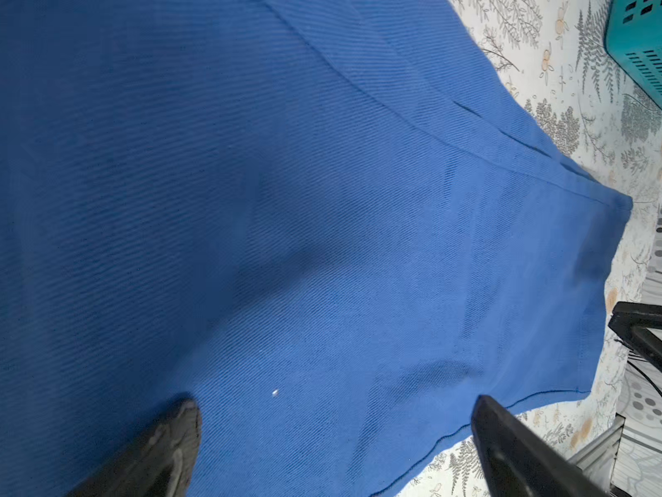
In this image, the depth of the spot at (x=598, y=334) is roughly 37.5 cm.
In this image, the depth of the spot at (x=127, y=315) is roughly 8.7 cm.
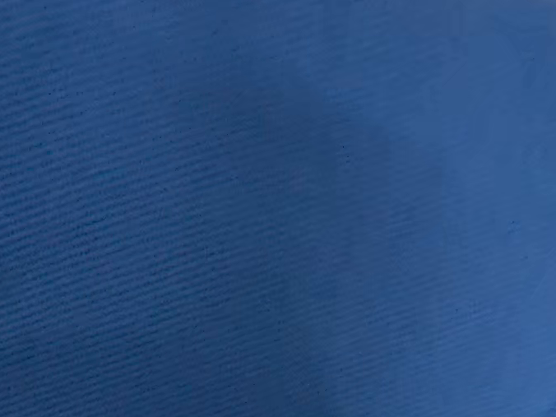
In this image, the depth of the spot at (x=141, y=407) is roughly 9.0 cm.
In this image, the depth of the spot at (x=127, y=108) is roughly 9.1 cm.
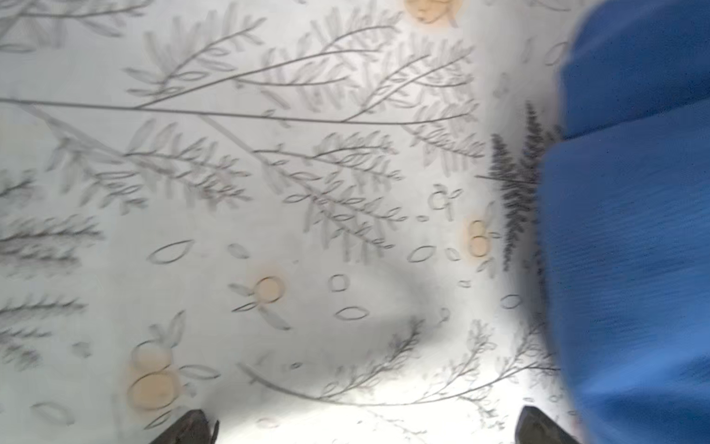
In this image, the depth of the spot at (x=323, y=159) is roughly 9.9 cm.
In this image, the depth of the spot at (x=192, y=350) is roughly 9.1 cm.
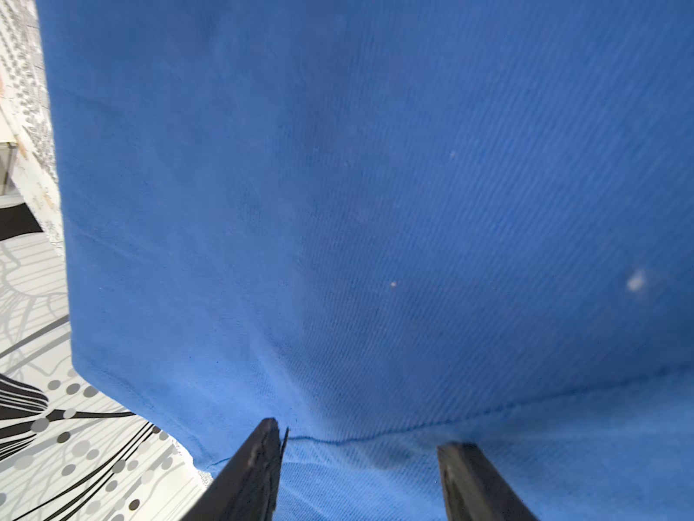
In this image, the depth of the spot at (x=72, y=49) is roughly 10.1 cm.
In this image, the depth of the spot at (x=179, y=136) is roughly 9.5 cm.
